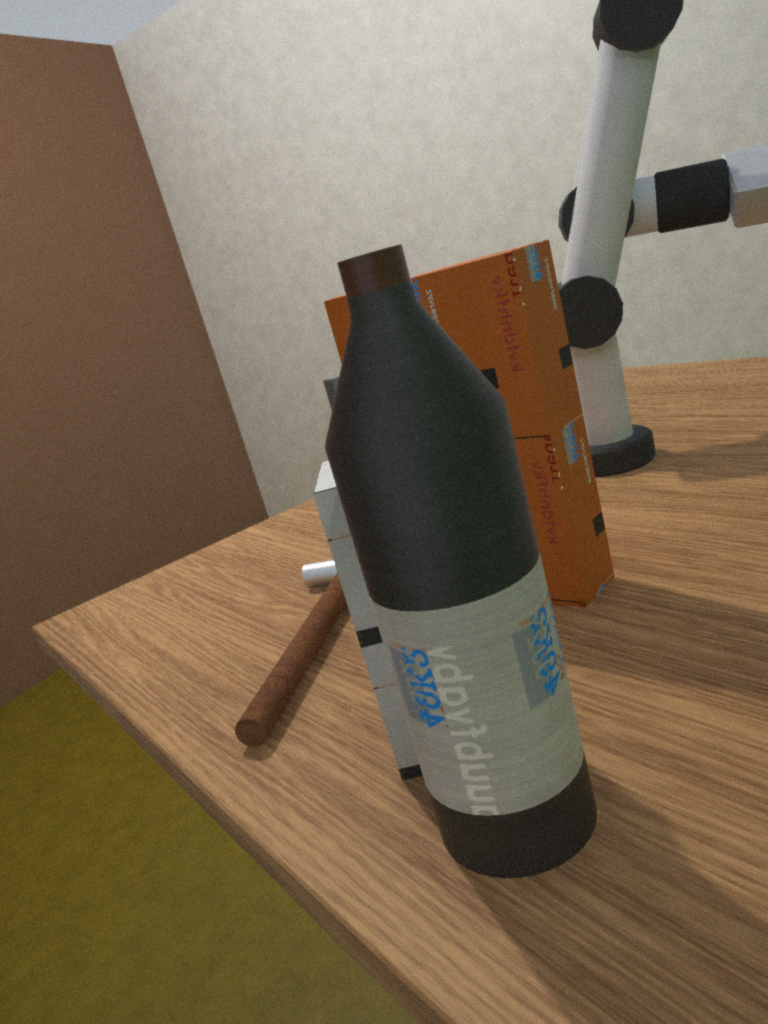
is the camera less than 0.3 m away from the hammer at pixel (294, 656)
No.
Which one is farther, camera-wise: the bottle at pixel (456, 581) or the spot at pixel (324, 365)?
The spot at pixel (324, 365).
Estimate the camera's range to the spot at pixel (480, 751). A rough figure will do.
Approx. 0.37 m.
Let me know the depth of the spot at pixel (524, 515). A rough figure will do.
Approx. 0.36 m.
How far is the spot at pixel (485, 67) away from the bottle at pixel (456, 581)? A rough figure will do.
Approx. 2.98 m.
